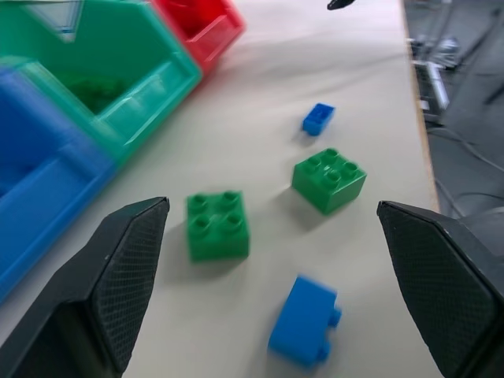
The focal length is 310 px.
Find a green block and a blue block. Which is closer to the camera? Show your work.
Green block: at (326, 179), depth ≈ 18.6 cm
Blue block: at (309, 311), depth ≈ 13.4 cm
Comparison: 13.4 < 18.6
Closer to the camera: blue block
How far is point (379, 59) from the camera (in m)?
0.343
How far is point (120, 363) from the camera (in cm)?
6.5
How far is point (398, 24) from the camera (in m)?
0.416
